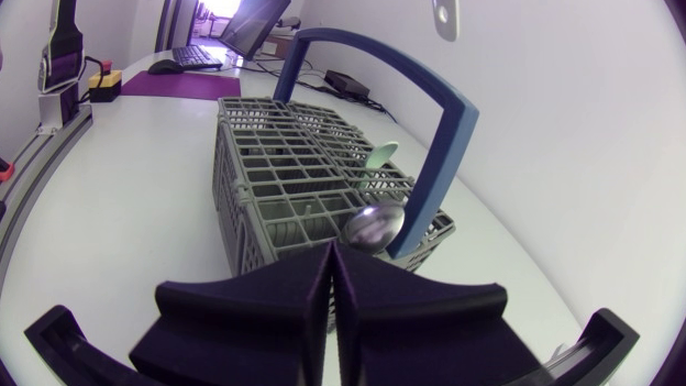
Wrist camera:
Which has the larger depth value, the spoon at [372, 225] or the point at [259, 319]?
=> The spoon at [372, 225].
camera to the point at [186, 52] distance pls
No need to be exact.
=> 80 centimetres.
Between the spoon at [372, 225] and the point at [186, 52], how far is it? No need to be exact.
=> 116 centimetres.
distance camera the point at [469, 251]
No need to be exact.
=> 39 centimetres.
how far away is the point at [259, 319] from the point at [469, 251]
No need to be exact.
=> 43 centimetres.
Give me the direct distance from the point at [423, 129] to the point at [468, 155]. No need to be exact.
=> 21 centimetres.
